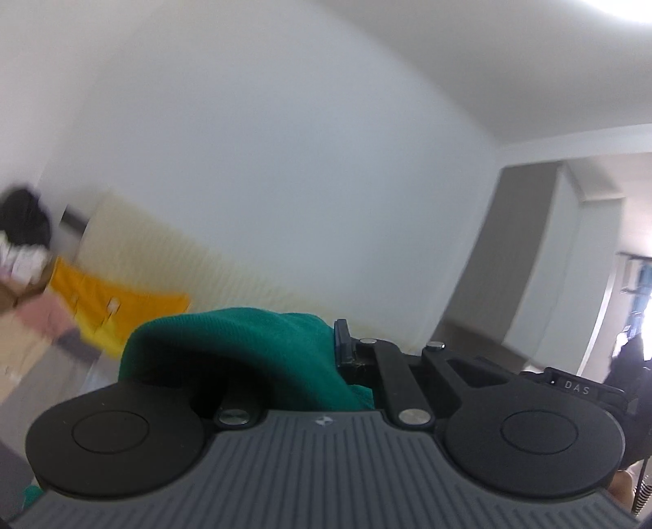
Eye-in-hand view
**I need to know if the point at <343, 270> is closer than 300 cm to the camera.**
yes

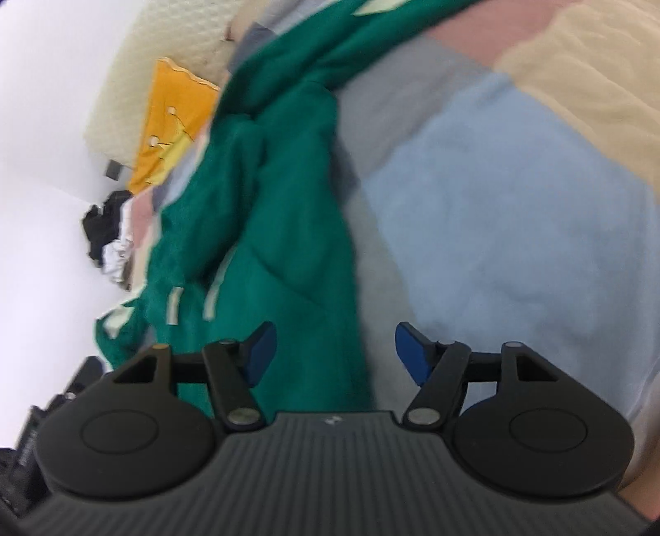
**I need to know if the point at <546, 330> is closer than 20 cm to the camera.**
yes

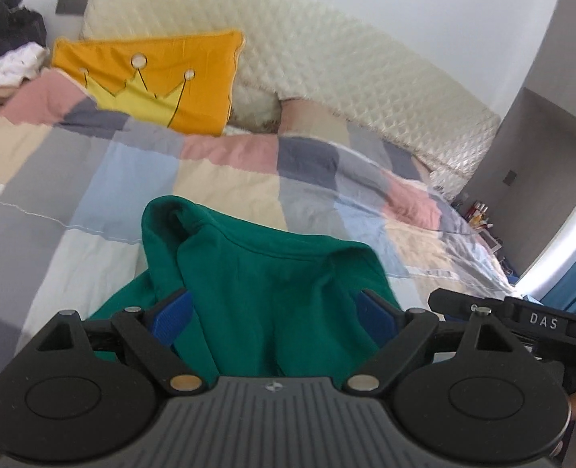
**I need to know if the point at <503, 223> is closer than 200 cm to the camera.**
yes

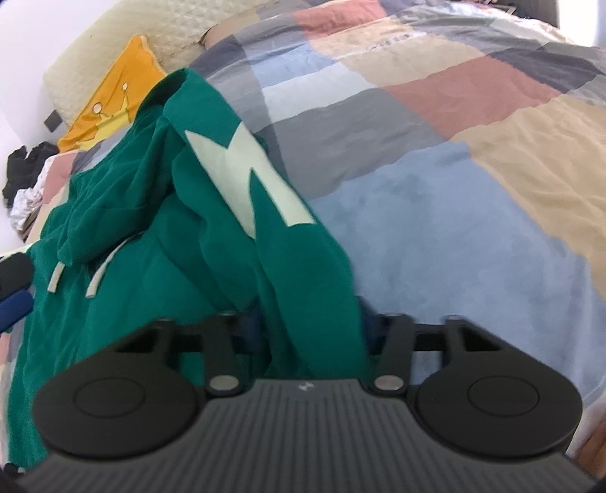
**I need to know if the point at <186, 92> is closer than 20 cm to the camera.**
no

